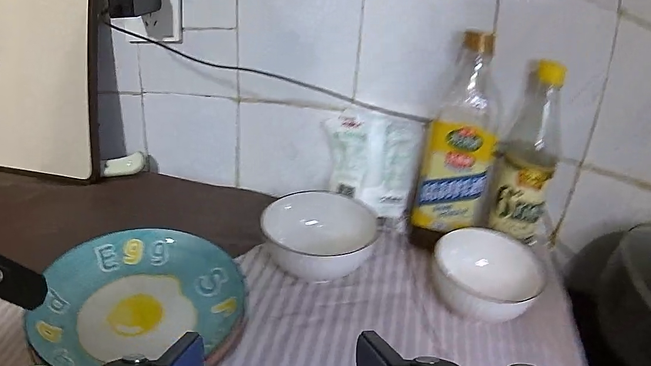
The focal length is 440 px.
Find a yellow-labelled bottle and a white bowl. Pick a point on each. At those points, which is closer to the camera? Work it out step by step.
Yellow-labelled bottle: pixel (460, 139), depth ≈ 43.1 cm
White bowl: pixel (319, 235), depth ≈ 49.1 cm
Comparison: 43.1 < 49.1
Closer to the camera: yellow-labelled bottle
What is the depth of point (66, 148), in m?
0.606
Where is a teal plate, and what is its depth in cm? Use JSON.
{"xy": [124, 293], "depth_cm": 40.2}
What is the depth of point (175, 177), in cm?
64.3
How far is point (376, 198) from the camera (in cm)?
51.7
